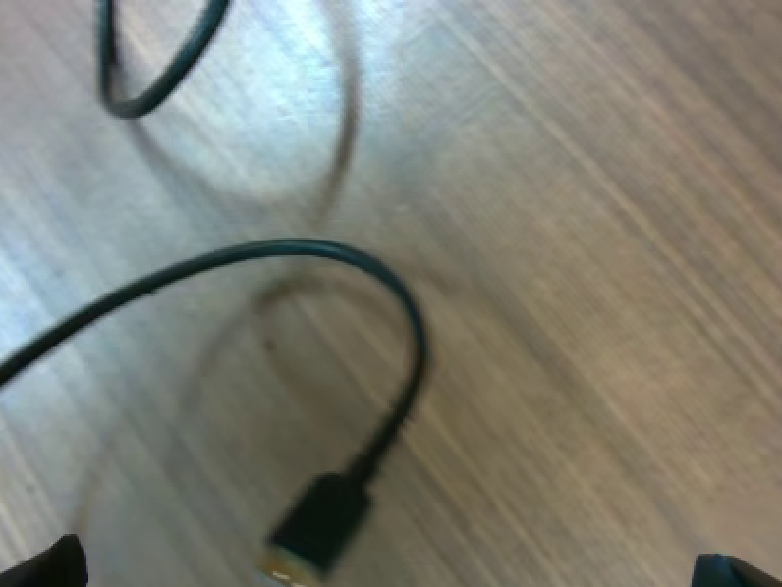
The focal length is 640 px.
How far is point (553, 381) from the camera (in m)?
0.216
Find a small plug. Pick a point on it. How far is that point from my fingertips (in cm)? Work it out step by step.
Where the fingertips would meet: at (395, 585), depth: about 9.5 cm
Small plug: at (309, 540), depth: about 22.2 cm
Ahead = object depth - fingertip depth = 22.2 - 9.5 = 12.7 cm
Right of the fingertips: about -3.0 cm
Down from the fingertips: about 3.1 cm
Total distance = sqrt(ahead^2 + right^2 + down^2) = sqrt(12.7^2 + (-3.0)^2 + 3.1^2) = 13.4 cm
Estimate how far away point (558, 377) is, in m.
0.215
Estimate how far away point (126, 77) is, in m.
0.244
